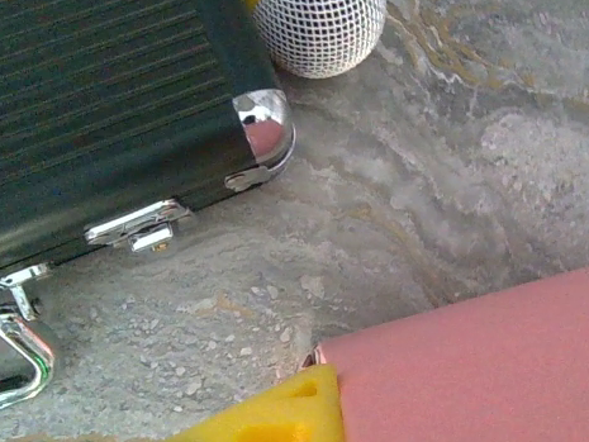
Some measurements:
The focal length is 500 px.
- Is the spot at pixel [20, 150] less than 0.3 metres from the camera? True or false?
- True
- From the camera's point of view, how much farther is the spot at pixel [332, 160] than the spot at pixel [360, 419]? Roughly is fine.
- About 0.13 metres
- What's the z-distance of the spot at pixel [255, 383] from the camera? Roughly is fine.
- About 0.19 metres
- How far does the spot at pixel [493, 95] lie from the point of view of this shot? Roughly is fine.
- About 0.20 metres
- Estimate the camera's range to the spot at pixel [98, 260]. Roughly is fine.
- About 0.19 metres
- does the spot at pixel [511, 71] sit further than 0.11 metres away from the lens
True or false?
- True
